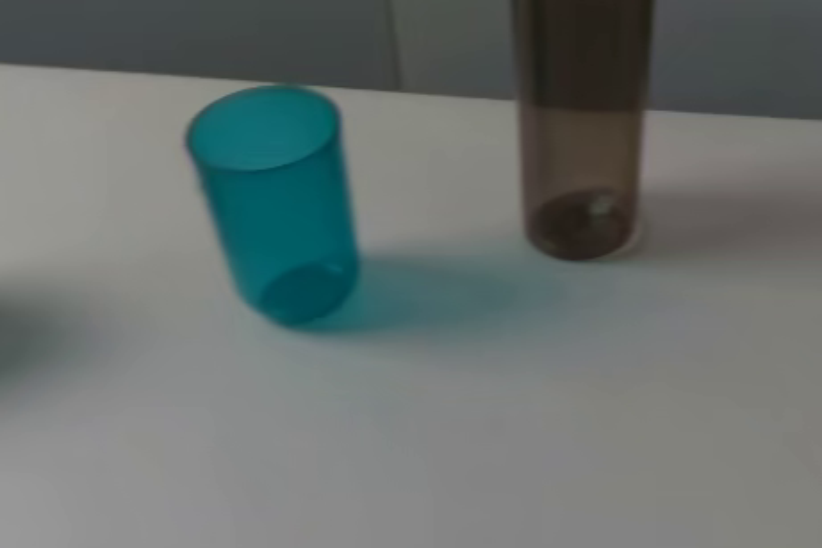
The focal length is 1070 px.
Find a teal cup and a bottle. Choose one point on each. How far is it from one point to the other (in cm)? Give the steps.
Teal cup: at (279, 200), depth ≈ 48.8 cm
Bottle: at (582, 120), depth ≈ 51.2 cm
Gap in the image plane ≈ 14.5 cm
Depth gap = 51.2 − 48.8 = 2.4 cm
Total distance = √(gap in the image plane² + depth gap²) = √(14.5² + 2.4²) = 14.7 cm
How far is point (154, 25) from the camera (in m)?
0.843
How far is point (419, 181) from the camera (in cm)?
62.8
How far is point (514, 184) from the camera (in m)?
0.623
